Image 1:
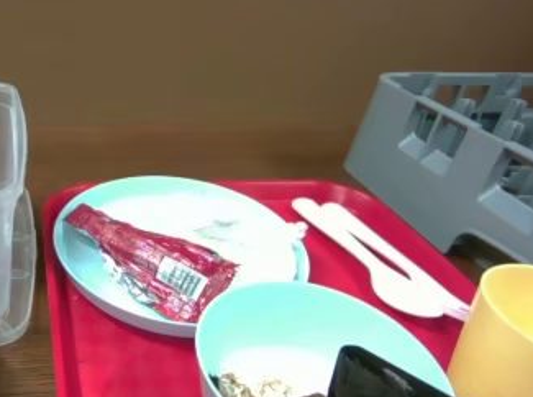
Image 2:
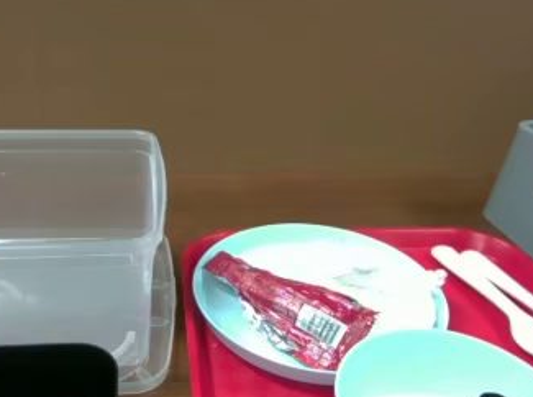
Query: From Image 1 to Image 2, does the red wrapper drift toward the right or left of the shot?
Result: Right.
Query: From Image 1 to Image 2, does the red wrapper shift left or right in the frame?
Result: Right.
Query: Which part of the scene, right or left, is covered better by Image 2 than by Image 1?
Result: Left.
